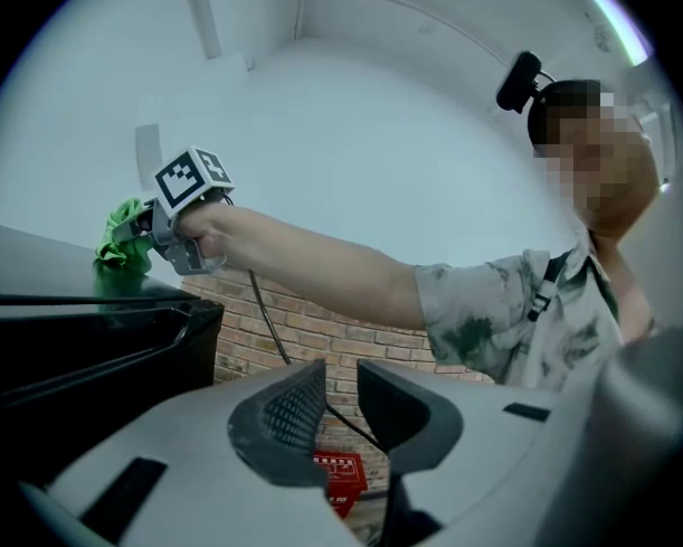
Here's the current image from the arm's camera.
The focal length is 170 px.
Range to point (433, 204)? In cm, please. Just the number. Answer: 60.5
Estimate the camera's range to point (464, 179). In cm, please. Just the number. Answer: 66.1
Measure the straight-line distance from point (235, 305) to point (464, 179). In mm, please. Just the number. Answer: 1182
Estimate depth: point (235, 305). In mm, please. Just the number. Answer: 588
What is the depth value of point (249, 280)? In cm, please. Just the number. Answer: 60.8
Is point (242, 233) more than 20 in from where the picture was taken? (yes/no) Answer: no
